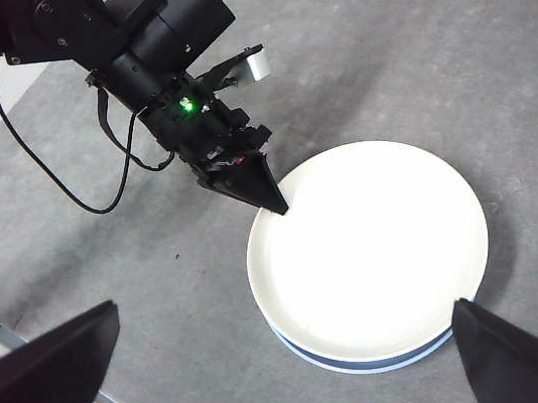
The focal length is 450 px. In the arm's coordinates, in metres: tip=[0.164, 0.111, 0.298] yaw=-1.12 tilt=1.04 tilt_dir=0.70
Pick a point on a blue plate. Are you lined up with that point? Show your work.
Blue plate: at (360, 366)
Spot straight below the gripper: below the picture
Gap right in the picture ≈ -0.039 m
Gap up in the picture ≈ 0.057 m
Picture right, in the arm's axes = (cos(yaw), sin(yaw)) = (cos(-1.12), sin(-1.12)) = (0.436, -0.900)
Picture up, in the arm's axes = (-sin(yaw), cos(yaw)) = (0.900, 0.436)
Move = gap right × picture right + gap up × picture up = -0.039 × (0.436, -0.900) + 0.057 × (0.900, 0.436) = (0.034, 0.060) m
Goal = tip + move = (0.164, 0.111) + (0.034, 0.060) = (0.198, 0.171) m
Distance to move = √(0.034² + 0.060²) = 0.069 m
Lined up (within 0.02 m)? 0.069 ≥ 0.02, so no
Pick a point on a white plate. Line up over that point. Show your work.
White plate: at (368, 247)
Spot straight below the gripper: below the picture
Gap right in the picture ≈ -0.021 m
Gap up in the picture ≈ 0.158 m
Picture right, in the arm's axes = (cos(yaw), sin(yaw)) = (cos(-1.12), sin(-1.12)) = (0.436, -0.900)
Picture up, in the arm's axes = (-sin(yaw), cos(yaw)) = (0.900, 0.436)
Move = gap right × picture right + gap up × picture up = -0.021 × (0.436, -0.900) + 0.158 × (0.900, 0.436) = (0.133, 0.088) m
Goal = tip + move = (0.164, 0.111) + (0.133, 0.088) = (0.297, 0.199) m
Distance to move = √(0.133² + 0.088²) = 0.159 m
Lined up to begin with (within 0.02 m)? 0.159 ≥ 0.02, so no
